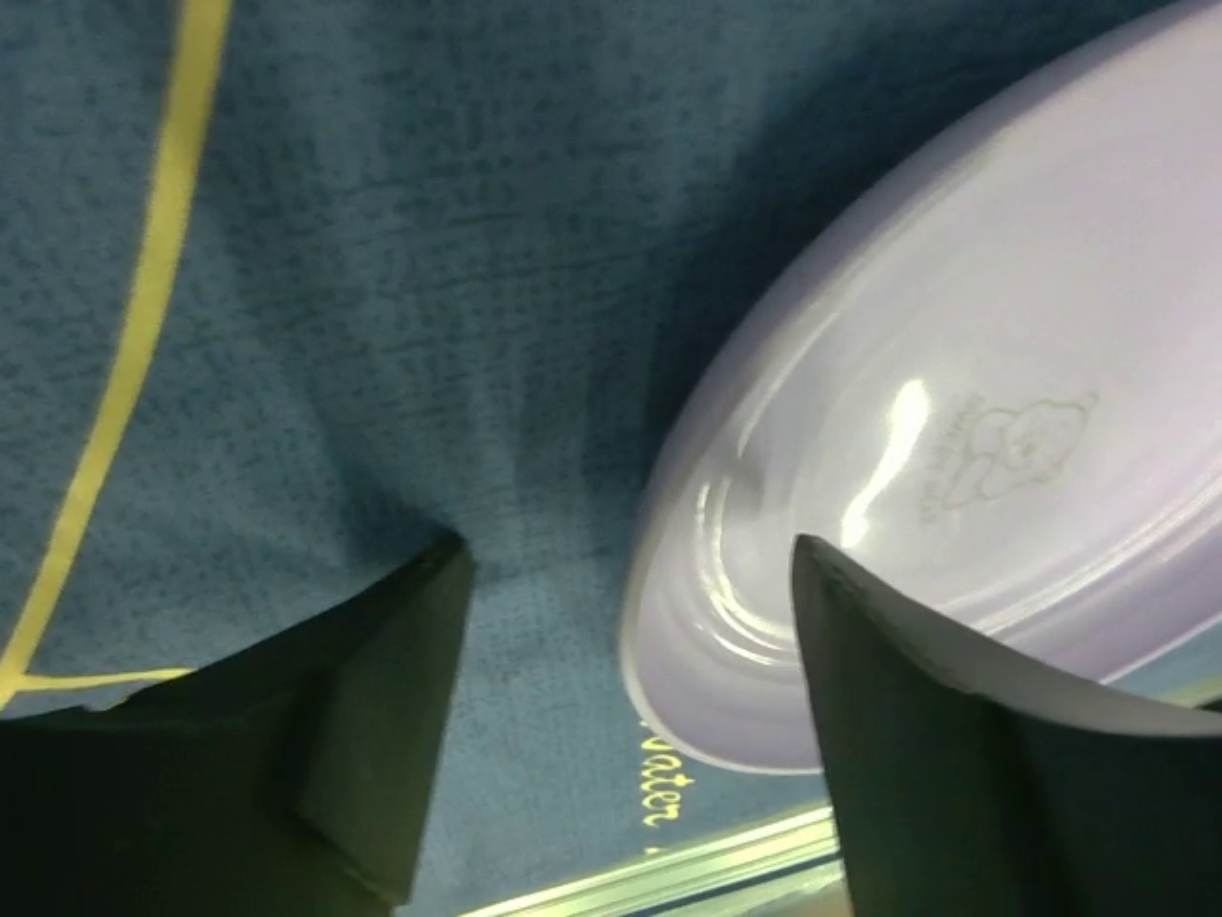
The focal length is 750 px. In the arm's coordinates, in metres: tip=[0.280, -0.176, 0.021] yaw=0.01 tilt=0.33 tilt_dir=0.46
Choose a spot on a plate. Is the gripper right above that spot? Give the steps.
Plate: pixel (969, 392)
Where the gripper would land: (625, 555)
Gap right in the image ≈ 0.072 m
Gap up in the image ≈ 0.023 m
Image right, in the arm's axes = (cos(yaw), sin(yaw)) = (cos(0.01), sin(0.01)) = (1.000, 0.010)
Image up, in the arm's axes = (-sin(yaw), cos(yaw)) = (-0.010, 1.000)
Move = gap right × image right + gap up × image up = 0.072 × (1.000, 0.010) + 0.023 × (-0.010, 1.000) = (0.072, 0.024) m
New position = tip + move = (0.280, -0.176) + (0.072, 0.024) = (0.352, -0.152) m
Distance to move = √(0.072² + 0.024²) = 0.076 m
Lined up (within 0.02 m)? 0.076 ≥ 0.02, so no
